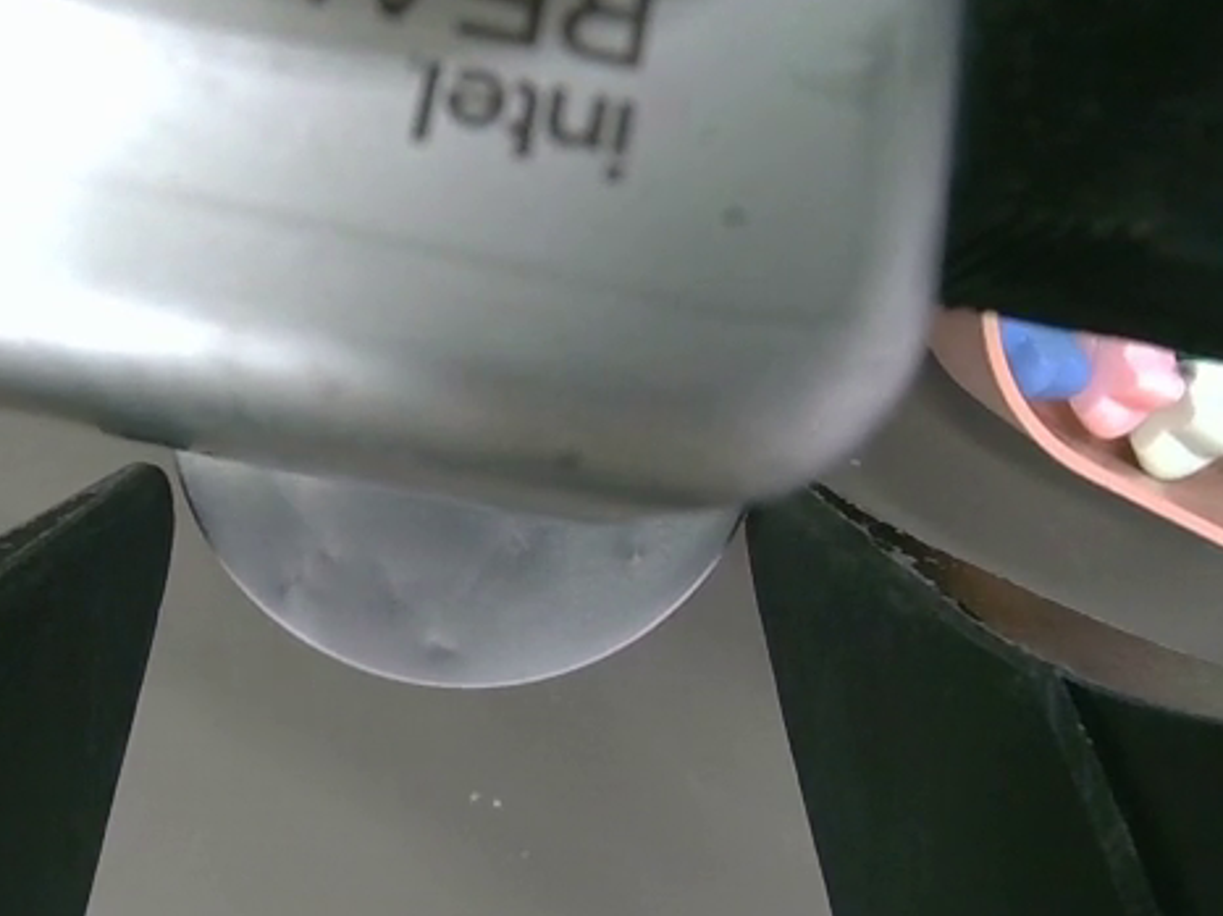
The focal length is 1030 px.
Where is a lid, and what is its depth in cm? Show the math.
Location: (457, 610)
Endpoints: (222, 560), (679, 606)
Span in pixels = √((679 - 222)² + (606 - 560)²) = 459 px
Real span ≈ 6.7 cm
Distance = focal length × real span / span in pixels = 1030 × 6.7 / 459 = 15.0 cm
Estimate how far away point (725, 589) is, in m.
0.21
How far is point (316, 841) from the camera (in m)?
0.23
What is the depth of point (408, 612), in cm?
15.0
